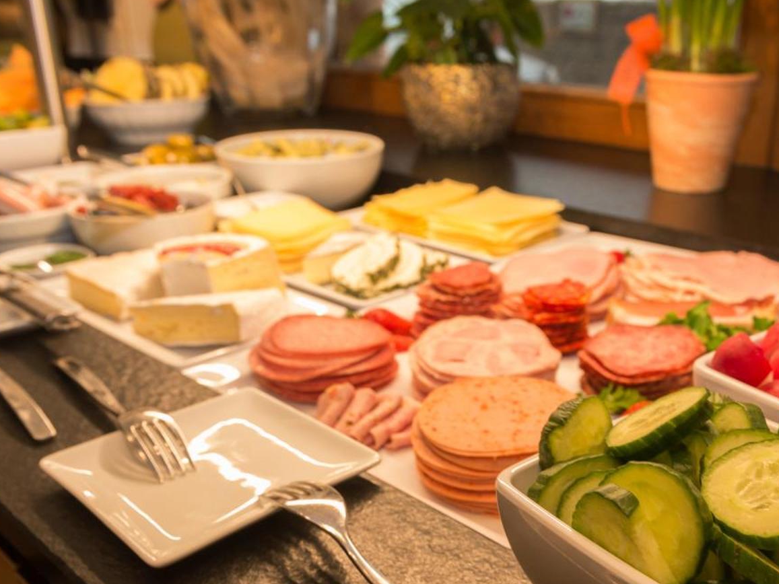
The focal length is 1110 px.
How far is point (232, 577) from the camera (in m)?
0.55
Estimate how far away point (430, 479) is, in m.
0.64
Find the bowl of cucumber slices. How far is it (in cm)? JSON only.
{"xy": [711, 543], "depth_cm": 43.9}
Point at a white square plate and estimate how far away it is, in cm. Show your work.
Position in the image: (219, 483)
Endpoints: (77, 499), (373, 451)
Span in the image = √((373 - 77)² + (499 - 451)²) = 300 px
True span ≈ 16.8 cm
Distance from the camera = focal length × true span / span in the image = 1110 × 16.8 / 300 = 62.2 cm
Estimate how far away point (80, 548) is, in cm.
57.3
